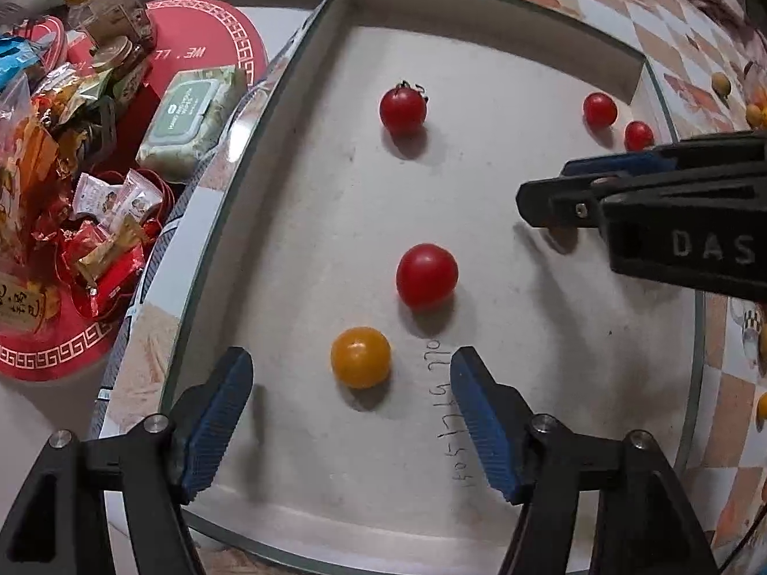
Input: 0.39 inches wide hole, the red tomato at (427, 275) pass or not
True or false?
Output: false
Input: how far apart the shallow white tray at (487, 39) and the small orange tomato at (360, 357)
Output: roughly 8 inches
Input: check: width of the small orange tomato at (360, 357) < 0.4 inches? True or false?
Output: false
Input: What's the distance to the small orange tomato at (360, 357) from the camera position?
Output: It's about 5 inches away.
Input: What's the camera's distance to the shallow white tray?
Output: Somewhere near 7 inches.
